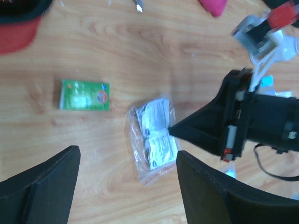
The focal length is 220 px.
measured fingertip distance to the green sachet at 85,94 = 4.8 inches.
